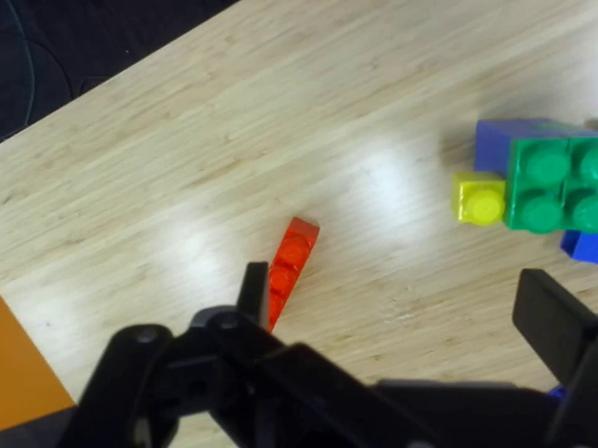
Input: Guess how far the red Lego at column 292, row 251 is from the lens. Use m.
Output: Somewhere near 0.456 m.
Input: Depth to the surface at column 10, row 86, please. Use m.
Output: I'd say 1.425 m.
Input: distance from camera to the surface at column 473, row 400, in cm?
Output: Approximately 9.1 cm.
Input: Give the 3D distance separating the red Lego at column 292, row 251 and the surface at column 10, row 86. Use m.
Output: Around 1.376 m.
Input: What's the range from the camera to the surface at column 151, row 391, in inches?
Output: 3.7 in.
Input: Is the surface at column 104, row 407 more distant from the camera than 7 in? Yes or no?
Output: no
